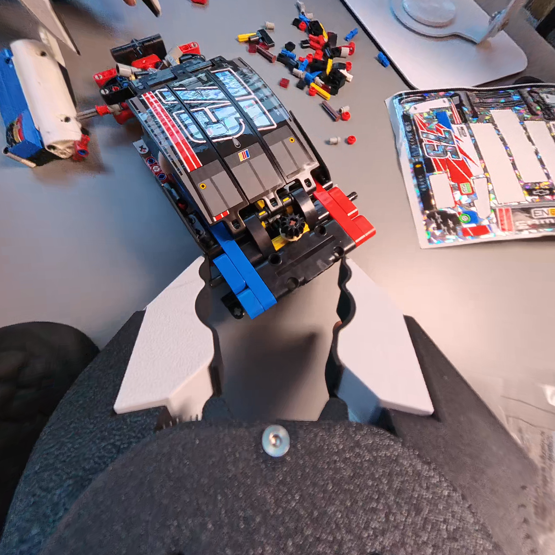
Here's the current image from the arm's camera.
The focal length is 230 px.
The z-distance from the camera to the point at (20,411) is 4.7in.
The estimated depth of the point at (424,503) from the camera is 1.6in.
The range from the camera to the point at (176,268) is 6.7in.
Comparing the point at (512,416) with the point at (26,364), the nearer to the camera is the point at (26,364).
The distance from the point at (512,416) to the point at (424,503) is 7.3in.
